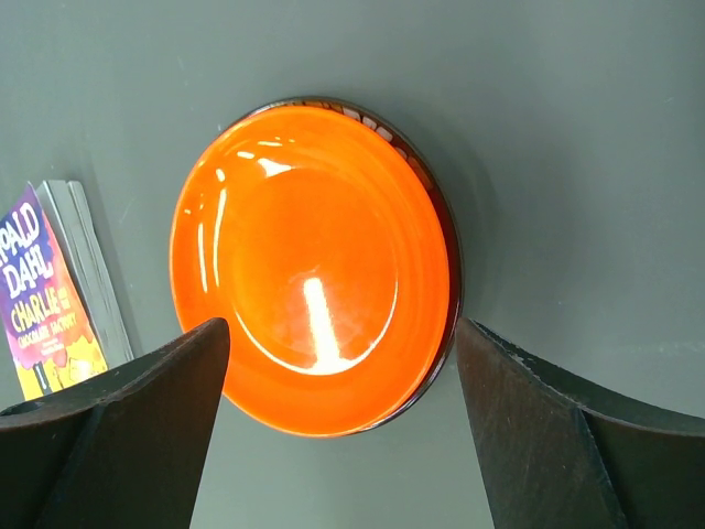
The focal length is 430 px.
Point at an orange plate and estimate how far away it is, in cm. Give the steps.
Position in the image: (306, 236)
Endpoints: (224, 134), (398, 407)
Span in the image = √((398 − 224)² + (407 − 134)²) = 324 px
True span ≈ 14.5 cm
Distance = focal length × true span / span in the image = 430 × 14.5 / 324 = 19.2 cm
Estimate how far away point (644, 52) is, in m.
0.149
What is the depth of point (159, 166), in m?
0.261
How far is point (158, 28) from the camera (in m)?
0.249
